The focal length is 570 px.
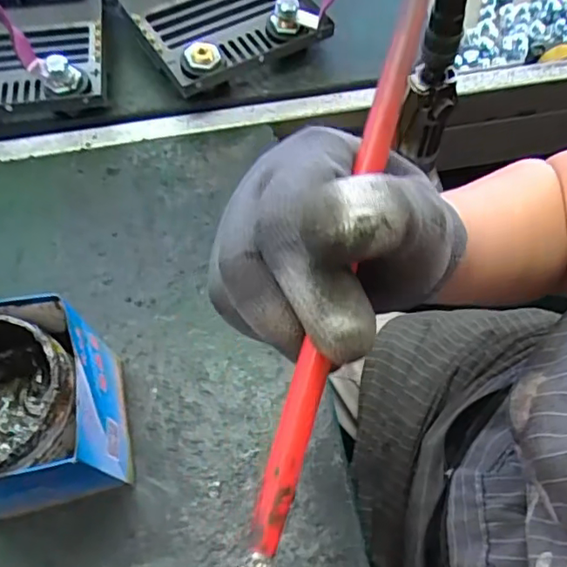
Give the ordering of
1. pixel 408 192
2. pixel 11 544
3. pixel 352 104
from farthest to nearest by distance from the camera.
pixel 352 104 → pixel 11 544 → pixel 408 192

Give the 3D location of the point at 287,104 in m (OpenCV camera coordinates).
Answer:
(0.005, -0.155, 0.512)

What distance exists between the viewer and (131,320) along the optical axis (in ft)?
1.375

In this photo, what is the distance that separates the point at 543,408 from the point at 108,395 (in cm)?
24.0

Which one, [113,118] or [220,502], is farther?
[113,118]

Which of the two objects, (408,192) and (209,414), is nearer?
(408,192)

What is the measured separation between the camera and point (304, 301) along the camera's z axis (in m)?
0.165

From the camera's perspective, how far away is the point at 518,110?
0.549 meters

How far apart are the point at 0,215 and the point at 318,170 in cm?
36.7

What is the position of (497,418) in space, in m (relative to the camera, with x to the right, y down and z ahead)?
(0.156, 0.099, 0.400)

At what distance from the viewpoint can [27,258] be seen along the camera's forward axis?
1.471ft

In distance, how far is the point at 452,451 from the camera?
1.459 ft

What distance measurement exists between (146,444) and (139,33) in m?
0.354

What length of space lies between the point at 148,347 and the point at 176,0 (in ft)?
1.118

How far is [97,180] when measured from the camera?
485 millimetres

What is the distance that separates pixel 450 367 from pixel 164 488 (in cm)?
28.1

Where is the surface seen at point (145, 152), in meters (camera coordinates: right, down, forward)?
(-0.113, -0.106, 0.491)

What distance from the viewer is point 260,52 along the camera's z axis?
1.699 ft

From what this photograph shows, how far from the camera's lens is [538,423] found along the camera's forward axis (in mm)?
275

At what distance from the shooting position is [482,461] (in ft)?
1.281

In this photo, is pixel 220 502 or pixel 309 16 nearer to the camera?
pixel 220 502

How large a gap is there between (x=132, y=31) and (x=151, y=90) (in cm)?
5.3

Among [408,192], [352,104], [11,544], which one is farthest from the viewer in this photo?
[352,104]
